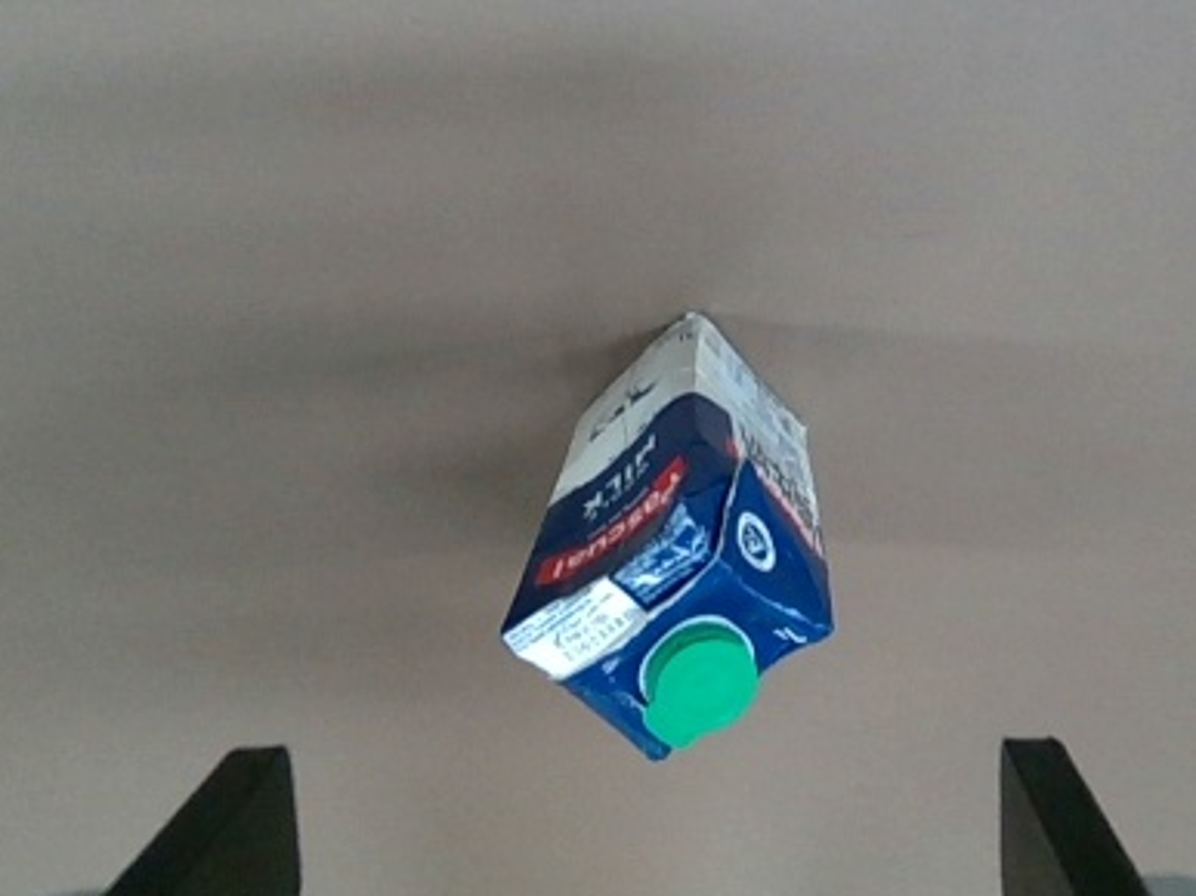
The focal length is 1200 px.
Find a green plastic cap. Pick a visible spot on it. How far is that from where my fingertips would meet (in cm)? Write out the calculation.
Where the fingertips would meet: pixel (648, 761), depth ≈ 16.4 cm
Green plastic cap: pixel (699, 684), depth ≈ 34.2 cm
Ahead = object depth − fingertip depth = 34.2 − 16.4 = 17.8 cm
Right of the fingertips ≈ 0.3 cm
Down from the fingertips ≈ 4.3 cm
Straight-line distance = √(ahead² + right² + down²) = √(17.8² + 0.3² + 4.3²) = 18.3 cm
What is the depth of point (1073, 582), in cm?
56.2
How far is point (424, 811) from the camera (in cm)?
59.9
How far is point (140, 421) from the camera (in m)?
0.533
